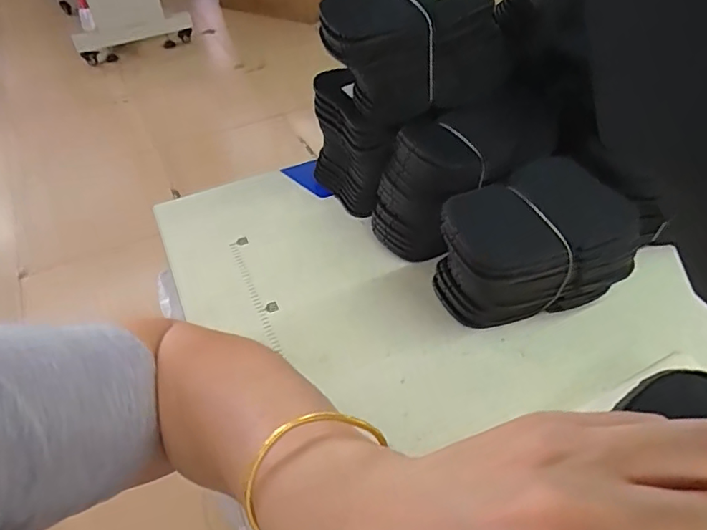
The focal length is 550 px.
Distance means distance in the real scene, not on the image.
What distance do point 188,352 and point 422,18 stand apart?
12.68 inches

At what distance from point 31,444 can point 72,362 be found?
0.049m

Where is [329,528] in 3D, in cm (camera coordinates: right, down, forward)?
(-0.7, 8.2, 17.1)

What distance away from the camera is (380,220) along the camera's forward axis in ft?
1.748

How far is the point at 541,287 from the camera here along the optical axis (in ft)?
1.380

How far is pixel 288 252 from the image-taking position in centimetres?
55.2

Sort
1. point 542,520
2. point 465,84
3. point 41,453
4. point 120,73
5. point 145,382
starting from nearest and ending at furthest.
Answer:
point 542,520
point 41,453
point 145,382
point 465,84
point 120,73

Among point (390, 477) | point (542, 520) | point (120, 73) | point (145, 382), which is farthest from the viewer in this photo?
point (120, 73)

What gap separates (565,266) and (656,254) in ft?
0.533

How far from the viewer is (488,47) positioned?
0.482m

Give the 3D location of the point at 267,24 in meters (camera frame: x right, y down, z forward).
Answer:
(-0.409, -1.154, 2.638)

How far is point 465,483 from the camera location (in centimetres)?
15.3

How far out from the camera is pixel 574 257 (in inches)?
15.63

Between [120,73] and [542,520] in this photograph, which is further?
[120,73]

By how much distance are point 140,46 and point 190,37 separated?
24.5cm

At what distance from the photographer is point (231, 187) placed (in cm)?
62.7

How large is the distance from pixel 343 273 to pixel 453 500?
375 mm

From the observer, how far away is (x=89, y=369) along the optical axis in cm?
27.2

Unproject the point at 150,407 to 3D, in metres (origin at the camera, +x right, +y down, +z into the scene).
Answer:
(-0.104, 0.073, 0.285)

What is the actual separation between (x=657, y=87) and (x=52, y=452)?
347mm

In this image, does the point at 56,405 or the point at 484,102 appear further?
the point at 484,102

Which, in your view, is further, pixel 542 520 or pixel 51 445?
pixel 51 445

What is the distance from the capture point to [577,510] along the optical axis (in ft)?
0.419
